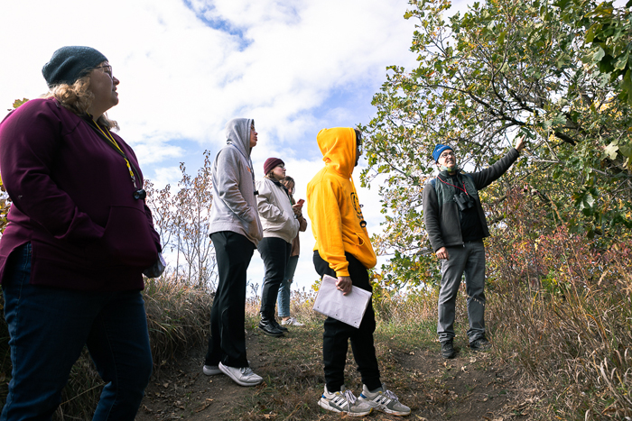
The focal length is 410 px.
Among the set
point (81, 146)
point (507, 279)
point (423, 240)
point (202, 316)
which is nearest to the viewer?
point (81, 146)

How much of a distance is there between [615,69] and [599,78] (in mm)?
2235

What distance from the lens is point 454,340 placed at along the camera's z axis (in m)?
5.13

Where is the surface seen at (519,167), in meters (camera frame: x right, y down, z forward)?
(2.77, -0.59, 5.55)

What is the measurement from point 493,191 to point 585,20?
3.57 metres

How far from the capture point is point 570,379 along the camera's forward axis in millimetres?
2953

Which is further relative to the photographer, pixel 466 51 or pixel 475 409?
pixel 466 51

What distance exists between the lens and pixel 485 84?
5.20 m

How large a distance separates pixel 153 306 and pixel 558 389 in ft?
12.5

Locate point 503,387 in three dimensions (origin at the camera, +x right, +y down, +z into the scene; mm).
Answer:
(1696, 1602, 3693)

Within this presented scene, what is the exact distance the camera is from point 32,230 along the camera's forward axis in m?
1.79

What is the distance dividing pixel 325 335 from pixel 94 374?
6.51 ft

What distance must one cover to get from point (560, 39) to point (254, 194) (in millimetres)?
3384

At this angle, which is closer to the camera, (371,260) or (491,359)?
(371,260)

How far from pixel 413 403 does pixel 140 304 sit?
249 cm

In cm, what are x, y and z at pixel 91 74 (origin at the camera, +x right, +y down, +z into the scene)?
(-116, -70, 211)

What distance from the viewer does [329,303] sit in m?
3.08

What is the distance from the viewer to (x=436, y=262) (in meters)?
6.13

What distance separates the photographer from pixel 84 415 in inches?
128

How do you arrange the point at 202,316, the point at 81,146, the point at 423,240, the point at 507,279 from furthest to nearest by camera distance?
the point at 423,240
the point at 202,316
the point at 507,279
the point at 81,146

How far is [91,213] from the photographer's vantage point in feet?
6.19

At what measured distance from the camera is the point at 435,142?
19.7 feet

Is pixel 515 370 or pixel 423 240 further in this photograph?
pixel 423 240
